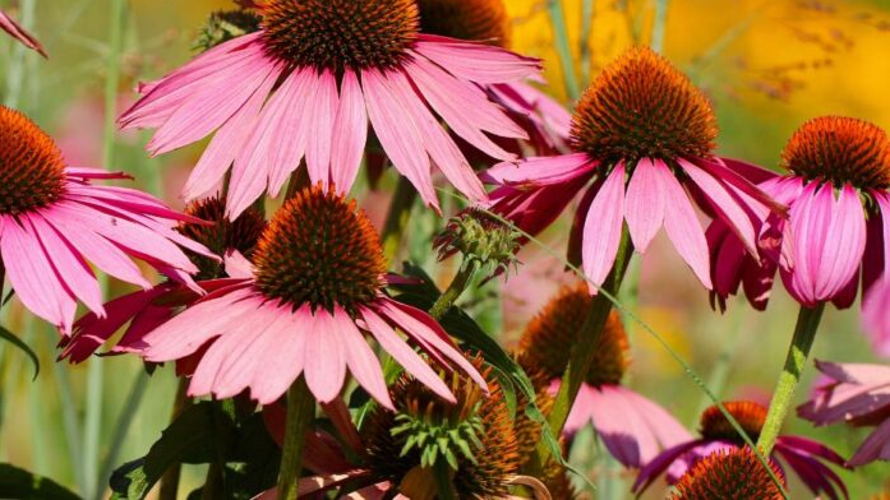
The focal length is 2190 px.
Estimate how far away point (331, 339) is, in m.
0.445
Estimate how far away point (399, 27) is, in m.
0.503
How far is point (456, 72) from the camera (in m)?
0.503
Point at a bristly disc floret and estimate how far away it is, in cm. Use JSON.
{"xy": [339, 7], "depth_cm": 49.4}
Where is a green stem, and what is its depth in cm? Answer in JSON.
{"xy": [585, 346], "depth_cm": 50.9}
